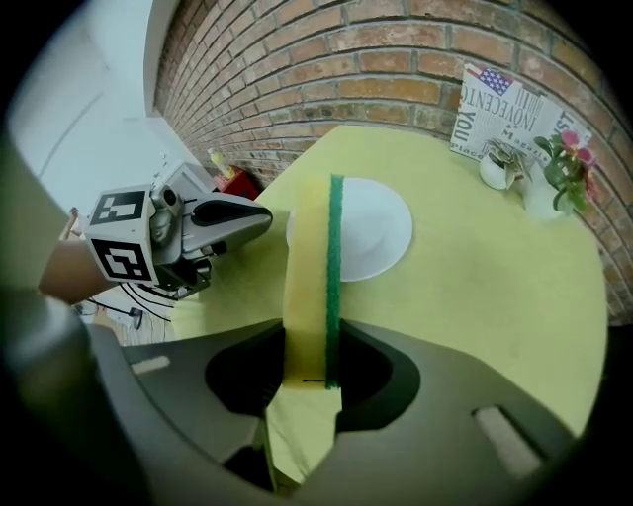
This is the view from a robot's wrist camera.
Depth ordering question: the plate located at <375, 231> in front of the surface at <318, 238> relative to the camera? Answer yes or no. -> No.
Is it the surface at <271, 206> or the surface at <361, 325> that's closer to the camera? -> The surface at <361, 325>.
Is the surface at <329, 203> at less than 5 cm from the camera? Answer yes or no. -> No.
